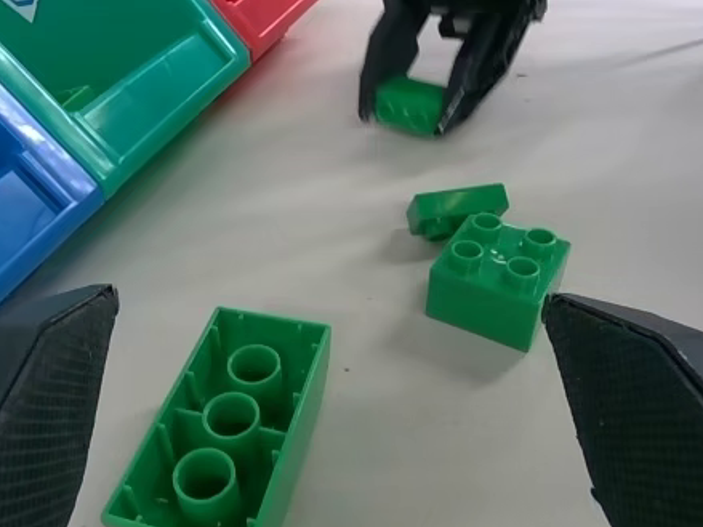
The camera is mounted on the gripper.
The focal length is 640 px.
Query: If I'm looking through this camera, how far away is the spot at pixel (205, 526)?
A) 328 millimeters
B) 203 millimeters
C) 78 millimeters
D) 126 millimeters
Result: D)
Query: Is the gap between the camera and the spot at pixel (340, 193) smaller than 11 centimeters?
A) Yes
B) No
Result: B)
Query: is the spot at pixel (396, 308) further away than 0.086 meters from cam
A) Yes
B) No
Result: A)
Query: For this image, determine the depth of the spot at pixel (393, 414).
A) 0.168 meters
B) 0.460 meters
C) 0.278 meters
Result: A)
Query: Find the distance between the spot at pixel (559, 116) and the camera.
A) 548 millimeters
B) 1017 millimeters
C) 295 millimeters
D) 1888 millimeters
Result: C)
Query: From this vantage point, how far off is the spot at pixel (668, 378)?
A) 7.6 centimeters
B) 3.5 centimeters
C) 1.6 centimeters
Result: A)
